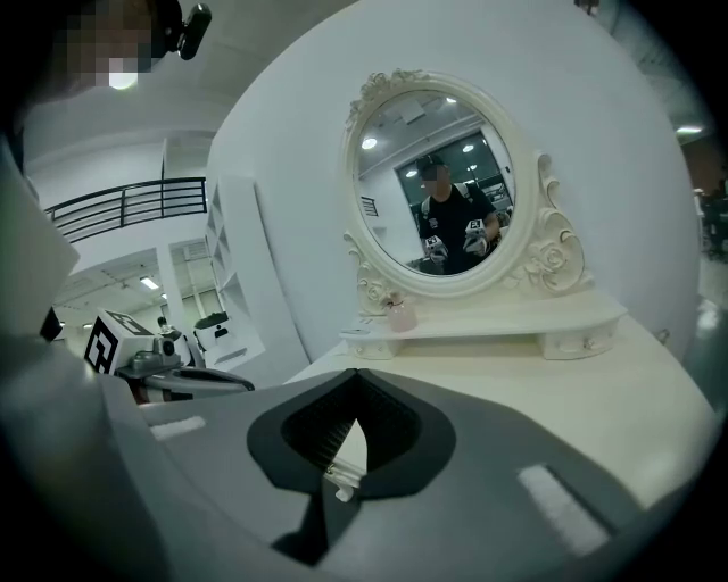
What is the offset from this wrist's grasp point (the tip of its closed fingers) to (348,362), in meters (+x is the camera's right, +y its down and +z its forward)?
(-0.043, 0.189, 0.433)

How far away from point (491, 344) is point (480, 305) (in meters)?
0.11

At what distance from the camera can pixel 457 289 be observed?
1.358 feet

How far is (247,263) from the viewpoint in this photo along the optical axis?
902 millimetres

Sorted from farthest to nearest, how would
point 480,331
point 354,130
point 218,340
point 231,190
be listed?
point 218,340, point 231,190, point 354,130, point 480,331

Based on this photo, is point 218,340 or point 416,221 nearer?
point 416,221

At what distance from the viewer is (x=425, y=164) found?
40.2 centimetres

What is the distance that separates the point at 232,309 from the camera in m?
1.31

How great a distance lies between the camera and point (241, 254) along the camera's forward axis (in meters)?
0.88

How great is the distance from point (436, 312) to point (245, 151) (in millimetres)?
1714

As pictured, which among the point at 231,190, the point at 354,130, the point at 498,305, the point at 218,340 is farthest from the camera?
the point at 218,340

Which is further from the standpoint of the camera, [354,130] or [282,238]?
[282,238]

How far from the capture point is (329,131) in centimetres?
52.5

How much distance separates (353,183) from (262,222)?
80.3 cm

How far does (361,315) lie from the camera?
647 millimetres

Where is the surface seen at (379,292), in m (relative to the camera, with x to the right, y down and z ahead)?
(0.051, 0.013, 0.553)

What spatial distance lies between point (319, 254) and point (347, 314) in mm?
300

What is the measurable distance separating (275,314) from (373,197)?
878 mm

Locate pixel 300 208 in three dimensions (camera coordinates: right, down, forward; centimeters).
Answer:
(-29.9, -38.2, 75.0)

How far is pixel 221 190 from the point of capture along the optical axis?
0.79 m

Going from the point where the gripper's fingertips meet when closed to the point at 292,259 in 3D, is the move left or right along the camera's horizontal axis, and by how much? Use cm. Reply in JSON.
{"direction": "left", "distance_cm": 38.1}

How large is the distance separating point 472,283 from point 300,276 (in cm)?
79.2

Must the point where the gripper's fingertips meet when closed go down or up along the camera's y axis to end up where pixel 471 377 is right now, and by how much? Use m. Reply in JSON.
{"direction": "down", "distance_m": 0.136}

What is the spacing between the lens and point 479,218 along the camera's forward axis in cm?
37.2

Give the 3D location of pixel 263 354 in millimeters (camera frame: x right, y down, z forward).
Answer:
(-597, 390, 904)

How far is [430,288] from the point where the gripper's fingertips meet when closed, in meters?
0.40

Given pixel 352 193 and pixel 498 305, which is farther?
pixel 352 193
